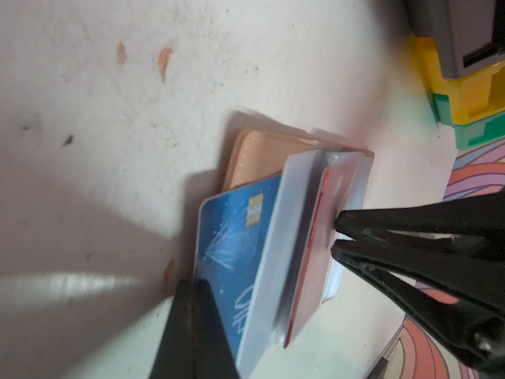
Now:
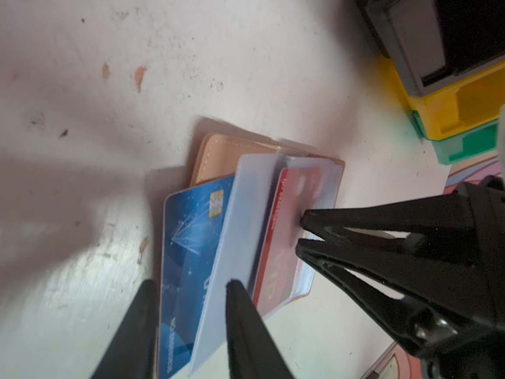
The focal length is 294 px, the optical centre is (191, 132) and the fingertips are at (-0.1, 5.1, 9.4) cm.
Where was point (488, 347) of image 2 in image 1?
out of view
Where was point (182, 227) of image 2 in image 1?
[216, 239]
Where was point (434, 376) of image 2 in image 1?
out of view
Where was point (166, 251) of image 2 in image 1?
[198, 268]
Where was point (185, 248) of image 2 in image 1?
[219, 264]
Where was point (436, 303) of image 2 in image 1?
out of view
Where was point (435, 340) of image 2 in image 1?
[504, 353]
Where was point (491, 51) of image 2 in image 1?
out of view
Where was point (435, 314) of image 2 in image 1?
out of view
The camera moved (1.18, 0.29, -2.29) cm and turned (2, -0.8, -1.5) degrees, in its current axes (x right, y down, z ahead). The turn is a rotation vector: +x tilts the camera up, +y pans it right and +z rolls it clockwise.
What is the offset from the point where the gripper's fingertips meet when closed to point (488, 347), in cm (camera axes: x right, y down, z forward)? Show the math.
Match in image 1: out of view, so can't triangulate
Estimated depth ≈ 13.1 cm
Right of the camera ≈ 13.3 cm
Down from the camera ≈ 9.0 cm
Offset = (right, down, depth) - fingertips = (13.3, 9.0, 13.1) - (-0.1, 5.1, 9.4) = (13.4, 3.9, 3.7) cm
Would the fingertips close on that exact spot? no
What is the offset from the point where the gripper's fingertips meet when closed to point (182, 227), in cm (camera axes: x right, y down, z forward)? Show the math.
Match in image 1: (216, 239)
Lens distortion: small
With the camera's turn undone = (216, 239) rotated by (-2, 0.8, 1.5) degrees = (218, 252)
Disparity in x = 218 - 182 = 36 px
Pixels from centre = 218 - 191 = 27 px
Depth = (focal length * move right - pixels from centre * move ahead) / disparity = (294 * 1.18 - 27 * (-2.29)) / 36 = (346.92 - (-61.83)) / 36 = 408.75 / 36 = 11.4 cm
Right of the camera ≈ -0.4 cm
Down from the camera ≈ 3.5 cm
Offset = (right, down, depth) - fingertips = (-0.4, 3.5, 11.4) - (-0.1, 5.1, 9.4) = (-0.3, -1.6, 2.0) cm
Would the fingertips close on that exact spot? no
